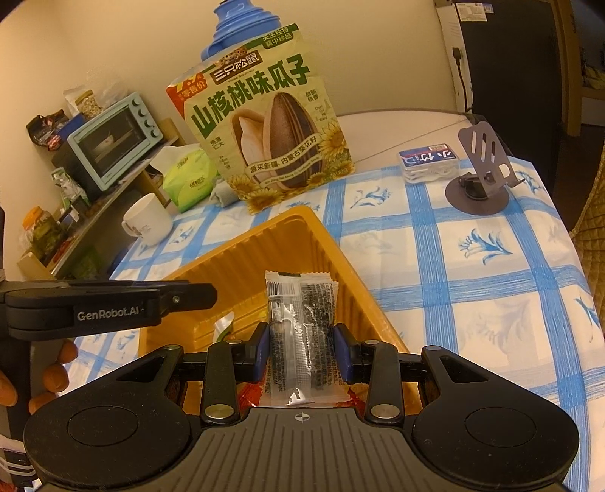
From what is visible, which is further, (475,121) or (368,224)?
(475,121)

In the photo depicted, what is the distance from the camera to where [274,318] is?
0.143 m

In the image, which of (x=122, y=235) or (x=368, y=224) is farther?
(x=122, y=235)

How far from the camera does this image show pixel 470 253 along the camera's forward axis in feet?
0.843

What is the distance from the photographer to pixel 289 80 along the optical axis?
321 mm

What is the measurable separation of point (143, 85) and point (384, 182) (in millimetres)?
1287

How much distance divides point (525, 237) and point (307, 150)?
31.7cm

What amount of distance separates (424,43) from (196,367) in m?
1.082

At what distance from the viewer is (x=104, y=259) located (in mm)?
1150

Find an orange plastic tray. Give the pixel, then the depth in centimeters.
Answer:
(295, 242), 30.6 centimeters

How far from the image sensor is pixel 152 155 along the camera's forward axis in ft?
3.581

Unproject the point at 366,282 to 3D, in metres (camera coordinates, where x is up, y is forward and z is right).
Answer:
(-0.021, 0.285, 0.066)

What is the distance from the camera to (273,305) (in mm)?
147

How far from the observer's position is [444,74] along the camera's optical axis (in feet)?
2.453

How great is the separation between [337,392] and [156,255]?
0.483 m

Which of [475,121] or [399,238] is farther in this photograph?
[475,121]

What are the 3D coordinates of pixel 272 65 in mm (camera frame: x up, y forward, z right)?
(255, 302, -39)

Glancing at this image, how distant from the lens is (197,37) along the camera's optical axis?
0.820m
